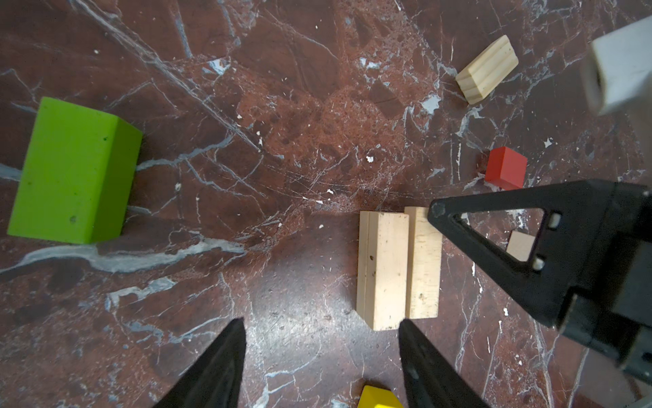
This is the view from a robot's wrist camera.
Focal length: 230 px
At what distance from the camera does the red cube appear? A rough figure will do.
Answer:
approximately 21 cm
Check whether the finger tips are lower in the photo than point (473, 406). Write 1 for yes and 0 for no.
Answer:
0
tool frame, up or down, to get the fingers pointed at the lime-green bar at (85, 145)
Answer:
up
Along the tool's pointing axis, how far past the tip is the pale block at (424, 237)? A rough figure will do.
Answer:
approximately 8 cm
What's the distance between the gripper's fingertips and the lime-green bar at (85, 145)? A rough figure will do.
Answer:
approximately 14 cm
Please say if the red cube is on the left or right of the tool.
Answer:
right
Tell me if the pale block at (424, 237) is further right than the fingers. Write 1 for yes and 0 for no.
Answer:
1
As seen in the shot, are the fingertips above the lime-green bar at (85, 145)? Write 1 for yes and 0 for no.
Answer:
0
